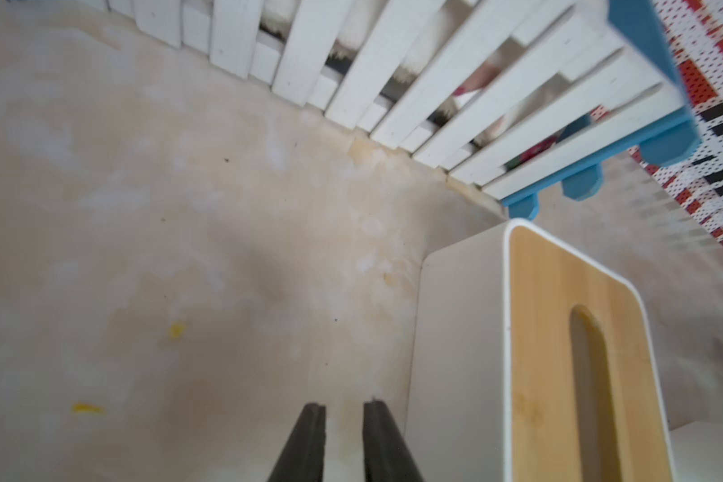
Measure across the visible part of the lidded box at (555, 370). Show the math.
True size ≈ 13.4 cm
Edges: (412, 370), (656, 370)
Size in the image = 656 - 412 = 244 px
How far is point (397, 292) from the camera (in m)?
0.172
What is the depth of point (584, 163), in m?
0.182
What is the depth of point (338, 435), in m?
0.137
